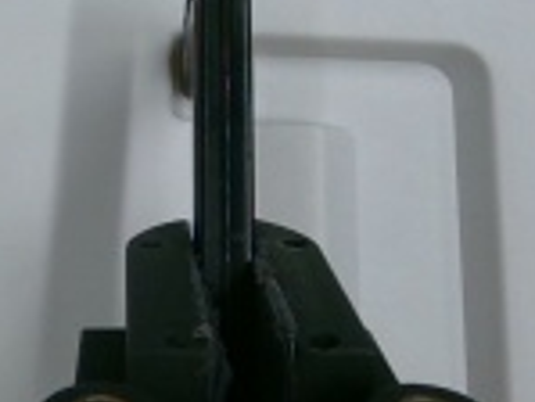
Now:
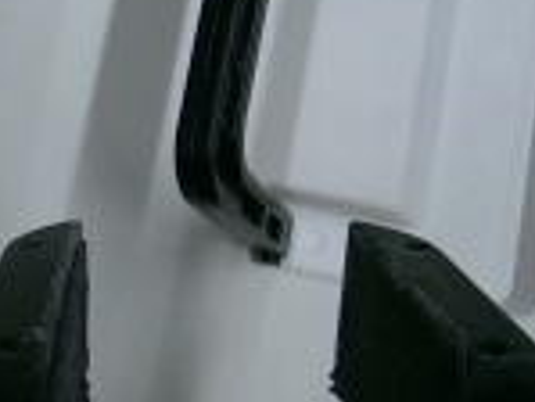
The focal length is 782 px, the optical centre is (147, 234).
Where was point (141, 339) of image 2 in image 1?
out of view
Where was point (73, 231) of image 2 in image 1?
on the gripper
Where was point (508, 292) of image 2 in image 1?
out of view
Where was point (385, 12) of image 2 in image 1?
hidden
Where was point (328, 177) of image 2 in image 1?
out of view
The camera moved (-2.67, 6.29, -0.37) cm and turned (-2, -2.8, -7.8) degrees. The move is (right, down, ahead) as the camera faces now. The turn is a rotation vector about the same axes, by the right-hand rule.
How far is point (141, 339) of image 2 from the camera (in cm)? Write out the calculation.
Same point in image 1: out of view, so can't triangulate
Estimated depth ≈ 15.0 cm
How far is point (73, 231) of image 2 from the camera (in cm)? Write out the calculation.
Same point in image 1: it moves with the camera, so can't triangulate
Estimated depth ≈ 10.7 cm
